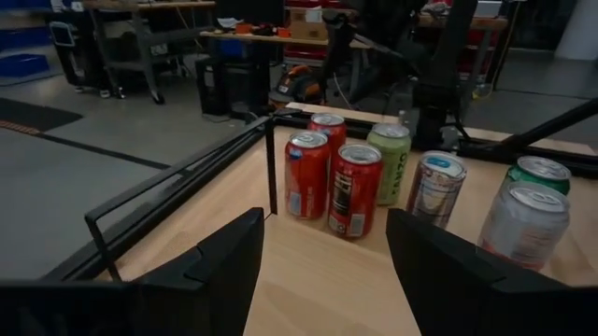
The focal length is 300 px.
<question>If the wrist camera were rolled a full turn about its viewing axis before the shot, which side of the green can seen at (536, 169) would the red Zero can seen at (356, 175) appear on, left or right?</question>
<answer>left</answer>
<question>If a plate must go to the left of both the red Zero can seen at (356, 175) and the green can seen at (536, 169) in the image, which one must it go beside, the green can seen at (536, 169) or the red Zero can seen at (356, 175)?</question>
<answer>the red Zero can</answer>
